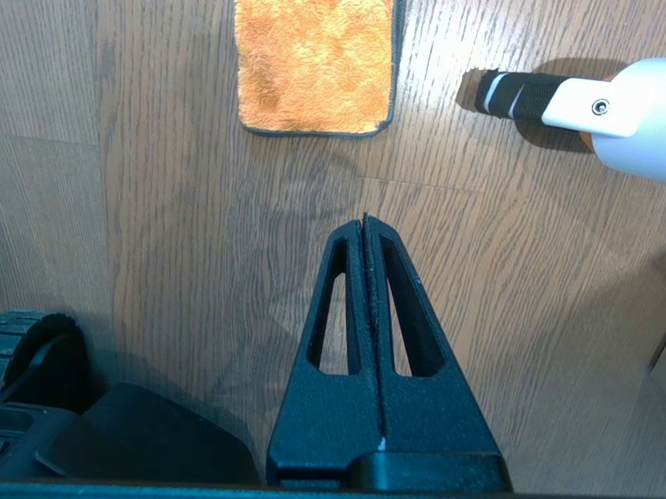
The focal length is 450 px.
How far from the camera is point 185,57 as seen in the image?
387 millimetres

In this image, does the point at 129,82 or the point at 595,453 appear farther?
the point at 595,453

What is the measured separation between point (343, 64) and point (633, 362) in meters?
0.433

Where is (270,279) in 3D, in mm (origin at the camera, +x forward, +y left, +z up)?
(463, 65, -31)

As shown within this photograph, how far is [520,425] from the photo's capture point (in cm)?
51.9

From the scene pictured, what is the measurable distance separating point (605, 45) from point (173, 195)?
1.320 feet

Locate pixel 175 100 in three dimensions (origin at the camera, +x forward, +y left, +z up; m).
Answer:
(0.401, 0.143, 0.135)

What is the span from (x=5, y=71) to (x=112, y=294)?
9.20 inches

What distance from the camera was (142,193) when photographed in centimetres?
43.5

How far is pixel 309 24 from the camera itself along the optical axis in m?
0.366

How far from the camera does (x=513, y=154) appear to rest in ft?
1.325

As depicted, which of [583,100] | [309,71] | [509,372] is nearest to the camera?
[583,100]

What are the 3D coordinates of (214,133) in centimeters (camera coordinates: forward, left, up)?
(41.0, 11.0, 10.7)

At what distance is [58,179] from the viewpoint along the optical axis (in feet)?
1.426

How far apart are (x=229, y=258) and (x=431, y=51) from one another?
270 mm

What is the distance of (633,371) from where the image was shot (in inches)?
19.20

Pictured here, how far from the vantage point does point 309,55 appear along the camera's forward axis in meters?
0.375

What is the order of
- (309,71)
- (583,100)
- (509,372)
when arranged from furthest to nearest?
(509,372), (309,71), (583,100)

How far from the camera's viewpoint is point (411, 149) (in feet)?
1.333

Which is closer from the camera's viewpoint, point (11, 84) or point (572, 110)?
point (572, 110)

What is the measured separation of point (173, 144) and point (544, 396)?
476 mm

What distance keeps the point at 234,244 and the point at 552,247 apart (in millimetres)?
312
